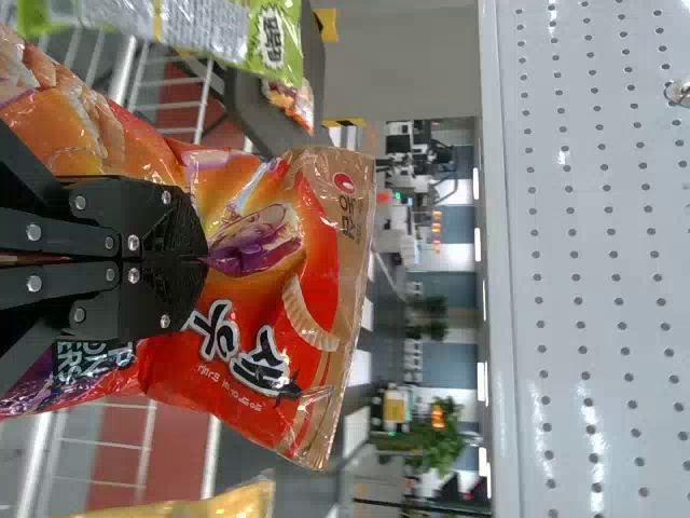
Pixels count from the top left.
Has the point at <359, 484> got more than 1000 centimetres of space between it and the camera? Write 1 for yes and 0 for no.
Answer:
0
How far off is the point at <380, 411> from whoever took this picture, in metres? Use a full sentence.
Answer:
From where the picture was taken, the point at <380, 411> is about 6.408 metres away.
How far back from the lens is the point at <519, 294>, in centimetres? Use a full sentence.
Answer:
Measured from the camera, the point at <519, 294> is 29.1 centimetres away.
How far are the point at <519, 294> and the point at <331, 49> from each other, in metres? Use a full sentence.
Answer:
The direct distance between the point at <519, 294> and the point at <331, 49> works out to 1.960 metres.
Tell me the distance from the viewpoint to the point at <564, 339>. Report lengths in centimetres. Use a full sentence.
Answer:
From the lens, the point at <564, 339> is about 27.7 centimetres away.
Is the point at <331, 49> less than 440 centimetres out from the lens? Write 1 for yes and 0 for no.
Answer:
1
